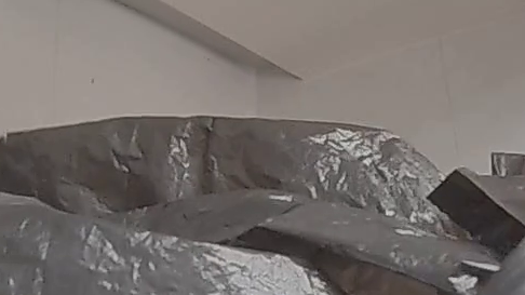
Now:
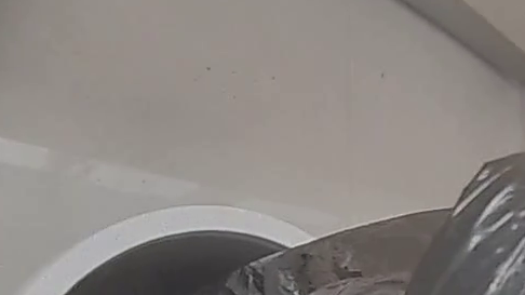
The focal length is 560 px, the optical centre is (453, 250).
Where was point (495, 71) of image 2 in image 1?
[229, 61]
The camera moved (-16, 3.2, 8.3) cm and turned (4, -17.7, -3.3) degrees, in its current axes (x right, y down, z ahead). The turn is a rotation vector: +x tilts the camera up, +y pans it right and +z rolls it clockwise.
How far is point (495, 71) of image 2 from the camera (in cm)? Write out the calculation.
Same point in image 1: (229, 61)
Lens distortion: too large to triangulate
Estimated depth ~ 103.3 cm
